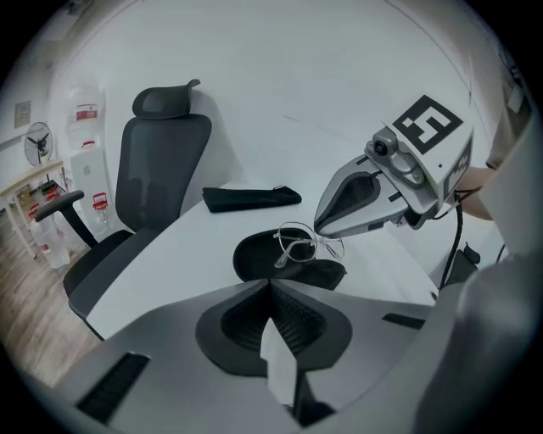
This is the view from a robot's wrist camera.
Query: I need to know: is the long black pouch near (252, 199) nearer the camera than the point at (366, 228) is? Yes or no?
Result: No
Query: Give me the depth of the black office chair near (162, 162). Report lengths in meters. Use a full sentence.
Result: From the viewpoint of this photo, the black office chair near (162, 162) is 0.40 m away.
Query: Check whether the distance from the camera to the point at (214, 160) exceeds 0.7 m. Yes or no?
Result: No
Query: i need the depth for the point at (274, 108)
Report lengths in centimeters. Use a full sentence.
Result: The z-distance from the camera to the point at (274, 108) is 42 cm.
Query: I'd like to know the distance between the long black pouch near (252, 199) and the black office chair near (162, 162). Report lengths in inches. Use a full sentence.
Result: The distance of the long black pouch near (252, 199) from the black office chair near (162, 162) is about 16 in.
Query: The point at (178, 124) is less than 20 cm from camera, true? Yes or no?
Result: No
